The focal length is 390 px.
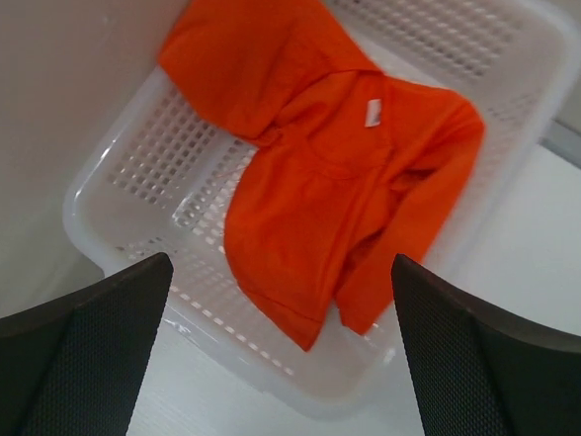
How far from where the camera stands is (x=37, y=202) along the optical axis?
0.273 meters

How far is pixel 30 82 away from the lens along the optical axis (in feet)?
0.702

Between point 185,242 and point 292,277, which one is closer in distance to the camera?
point 292,277

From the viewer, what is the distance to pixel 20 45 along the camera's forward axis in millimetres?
197

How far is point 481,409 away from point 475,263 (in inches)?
12.53

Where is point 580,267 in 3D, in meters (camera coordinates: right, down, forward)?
(0.273, 0.047, 0.359)

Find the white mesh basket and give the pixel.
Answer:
(108, 244)

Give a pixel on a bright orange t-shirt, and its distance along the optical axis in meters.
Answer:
(344, 174), 0.337 meters

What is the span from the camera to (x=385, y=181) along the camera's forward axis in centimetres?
31.5

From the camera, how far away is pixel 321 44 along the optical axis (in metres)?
0.346

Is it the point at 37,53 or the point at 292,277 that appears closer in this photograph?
the point at 37,53

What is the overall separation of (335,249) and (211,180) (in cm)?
15.1

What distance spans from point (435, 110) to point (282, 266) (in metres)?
0.187

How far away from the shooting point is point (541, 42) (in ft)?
0.933

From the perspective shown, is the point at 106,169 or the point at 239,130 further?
the point at 239,130

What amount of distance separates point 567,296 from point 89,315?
40.8 cm

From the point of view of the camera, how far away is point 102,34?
23.7 cm

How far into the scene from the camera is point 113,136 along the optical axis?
0.953 ft

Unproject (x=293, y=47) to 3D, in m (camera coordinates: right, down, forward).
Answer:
(0.003, -0.151, 0.343)
